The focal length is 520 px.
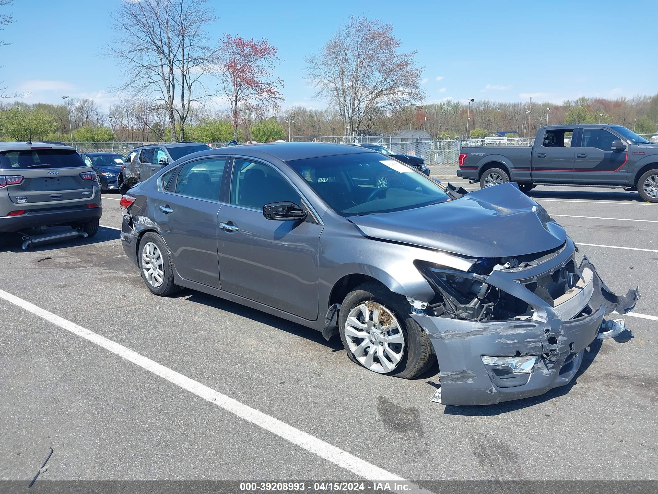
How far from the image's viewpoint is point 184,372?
13.8 feet

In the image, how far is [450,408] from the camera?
3561mm

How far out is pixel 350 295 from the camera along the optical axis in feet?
13.2

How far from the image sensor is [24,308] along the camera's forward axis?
5.93 meters

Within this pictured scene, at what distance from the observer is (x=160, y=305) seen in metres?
5.94

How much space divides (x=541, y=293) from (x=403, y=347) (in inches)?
40.4

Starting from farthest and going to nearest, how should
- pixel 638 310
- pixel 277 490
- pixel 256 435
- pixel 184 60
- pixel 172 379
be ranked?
1. pixel 184 60
2. pixel 638 310
3. pixel 172 379
4. pixel 256 435
5. pixel 277 490

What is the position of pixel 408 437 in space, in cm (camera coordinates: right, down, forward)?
(49, 117, 322)

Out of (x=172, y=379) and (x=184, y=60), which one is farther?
(x=184, y=60)

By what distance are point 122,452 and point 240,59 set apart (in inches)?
1153

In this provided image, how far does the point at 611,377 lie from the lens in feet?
12.8

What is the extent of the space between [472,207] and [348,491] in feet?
8.46

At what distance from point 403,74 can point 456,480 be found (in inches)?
1447

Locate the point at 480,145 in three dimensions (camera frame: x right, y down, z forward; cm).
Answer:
(473, -317, 1641)

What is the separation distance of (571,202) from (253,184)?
463 inches

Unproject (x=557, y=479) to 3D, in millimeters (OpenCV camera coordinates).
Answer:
(1214, 1231, 2775)

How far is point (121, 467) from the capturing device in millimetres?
2982

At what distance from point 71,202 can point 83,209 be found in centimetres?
26

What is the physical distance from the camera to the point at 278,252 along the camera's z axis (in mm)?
4527

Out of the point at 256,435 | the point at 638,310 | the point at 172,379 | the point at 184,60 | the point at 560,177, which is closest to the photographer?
the point at 256,435

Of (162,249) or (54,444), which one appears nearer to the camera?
(54,444)

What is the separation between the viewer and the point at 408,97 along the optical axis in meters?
37.5

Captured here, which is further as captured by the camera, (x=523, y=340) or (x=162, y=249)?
(x=162, y=249)
